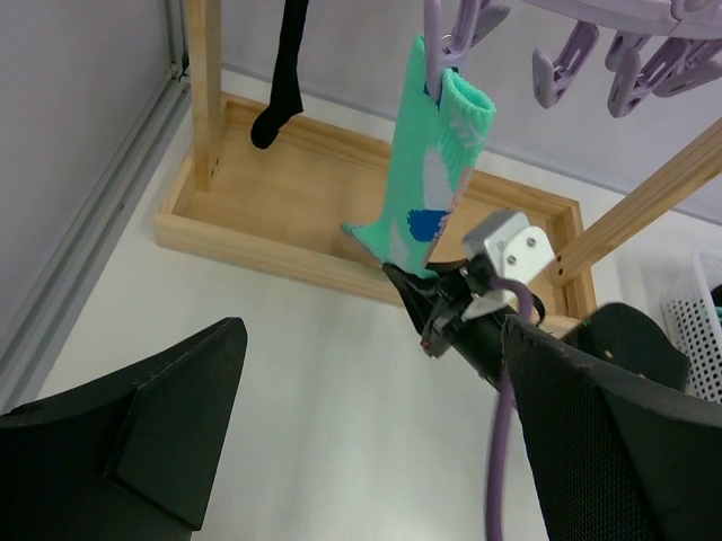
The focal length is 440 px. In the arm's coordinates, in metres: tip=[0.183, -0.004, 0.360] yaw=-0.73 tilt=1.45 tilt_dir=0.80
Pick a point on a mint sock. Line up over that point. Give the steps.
Mint sock: at (440, 138)
Going straight down, the gripper lands at: (273, 475)
Error right in the picture ~ 0.051 m
Error up in the picture ~ 0.142 m
Picture right, in the arm's axes = (cos(yaw), sin(yaw)) = (cos(-0.73), sin(-0.73)) = (0.745, -0.667)
Picture up, in the arm's axes = (-sin(yaw), cos(yaw)) = (0.667, 0.745)
Move = error right * picture right + error up * picture up = 0.051 * (0.745, -0.667) + 0.142 * (0.667, 0.745) = (0.133, 0.072) m
Goal = tip + move = (0.183, -0.004) + (0.133, 0.072) = (0.316, 0.068) m
Distance to move = sqrt(0.133**2 + 0.072**2) = 0.151 m
Lined up to begin with (within 0.02 m)? 0.151 >= 0.02, so no
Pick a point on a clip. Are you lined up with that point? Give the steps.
Clip: at (553, 78)
Going straight down, the gripper lands at: (273, 475)
Error right in the picture ~ 0.116 m
Error up in the picture ~ 0.181 m
Picture right, in the arm's axes = (cos(yaw), sin(yaw)) = (cos(-0.73), sin(-0.73)) = (0.745, -0.667)
Picture up, in the arm's axes = (-sin(yaw), cos(yaw)) = (0.667, 0.745)
Move = error right * picture right + error up * picture up = 0.116 * (0.745, -0.667) + 0.181 * (0.667, 0.745) = (0.207, 0.057) m
Goal = tip + move = (0.183, -0.004) + (0.207, 0.057) = (0.390, 0.053) m
Distance to move = sqrt(0.207**2 + 0.057**2) = 0.215 m
Lined up (within 0.02 m)? 0.215 >= 0.02, so no
